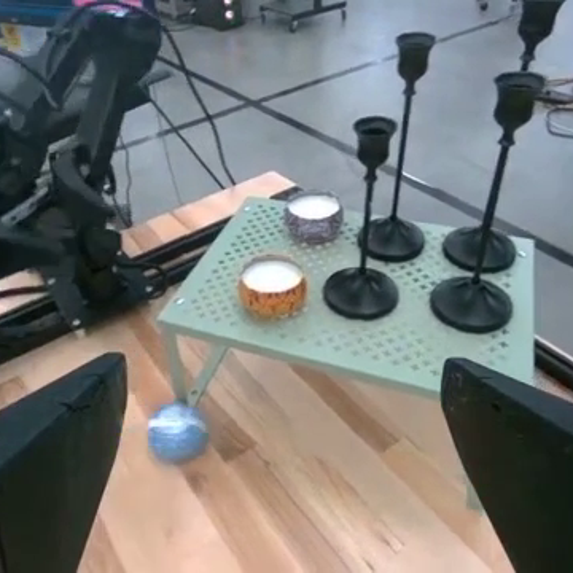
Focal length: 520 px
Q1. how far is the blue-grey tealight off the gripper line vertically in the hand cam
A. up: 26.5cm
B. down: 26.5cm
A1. B.

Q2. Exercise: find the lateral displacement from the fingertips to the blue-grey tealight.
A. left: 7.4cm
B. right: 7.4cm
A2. A.

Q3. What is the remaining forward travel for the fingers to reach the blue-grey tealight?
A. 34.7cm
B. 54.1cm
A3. A.

